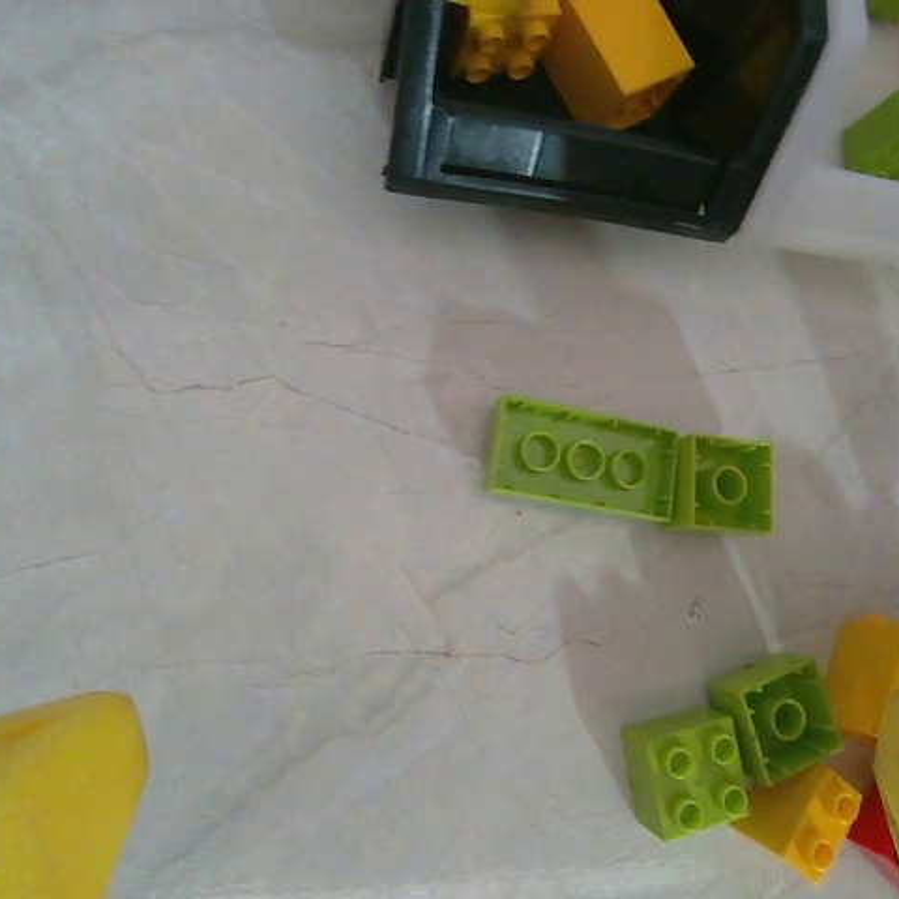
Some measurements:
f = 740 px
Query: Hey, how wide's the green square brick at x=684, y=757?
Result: The green square brick at x=684, y=757: about 3.5 cm.
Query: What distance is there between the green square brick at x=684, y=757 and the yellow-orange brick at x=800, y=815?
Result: About 4.2 cm.
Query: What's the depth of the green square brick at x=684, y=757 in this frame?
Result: It's roughly 22.9 cm from the lens.
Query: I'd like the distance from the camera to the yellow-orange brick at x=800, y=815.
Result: 23.0 cm or so.
